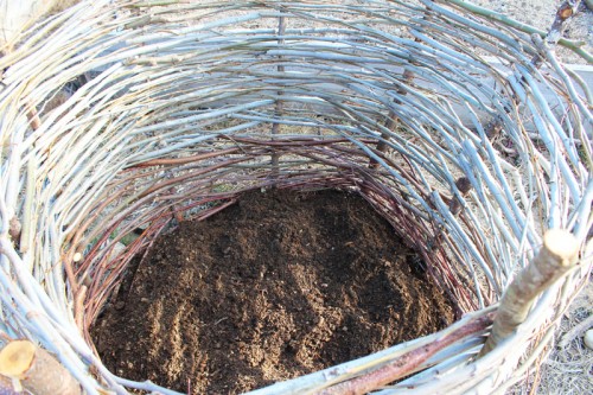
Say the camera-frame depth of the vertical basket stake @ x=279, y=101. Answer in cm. 205.0
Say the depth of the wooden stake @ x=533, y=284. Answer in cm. 120.9
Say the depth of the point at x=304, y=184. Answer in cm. 216.0
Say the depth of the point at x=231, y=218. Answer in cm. 211.5
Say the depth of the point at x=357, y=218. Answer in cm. 206.6
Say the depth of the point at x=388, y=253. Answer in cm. 199.5
